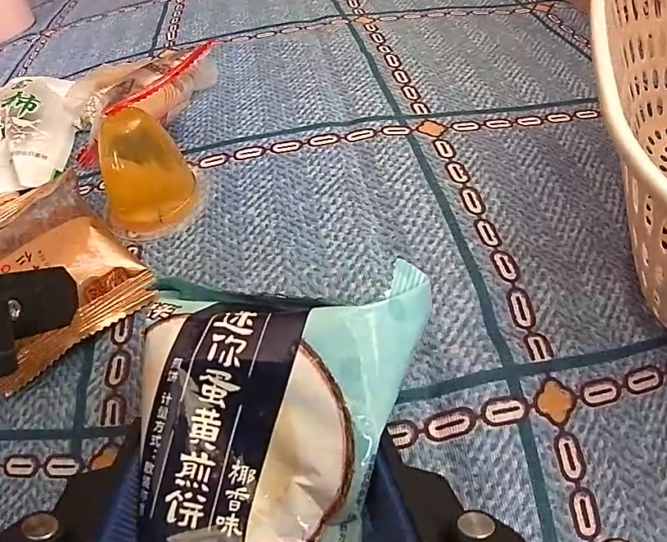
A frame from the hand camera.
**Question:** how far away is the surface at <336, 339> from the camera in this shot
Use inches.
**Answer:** around 4.0 in

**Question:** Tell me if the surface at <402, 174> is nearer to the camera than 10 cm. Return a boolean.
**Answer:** false

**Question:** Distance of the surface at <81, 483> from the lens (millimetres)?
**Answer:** around 78 mm

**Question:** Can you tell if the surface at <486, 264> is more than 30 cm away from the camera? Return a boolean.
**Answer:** false

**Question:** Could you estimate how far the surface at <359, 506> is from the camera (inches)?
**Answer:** around 3.7 in

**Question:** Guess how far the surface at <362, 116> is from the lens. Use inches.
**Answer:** around 8.6 in

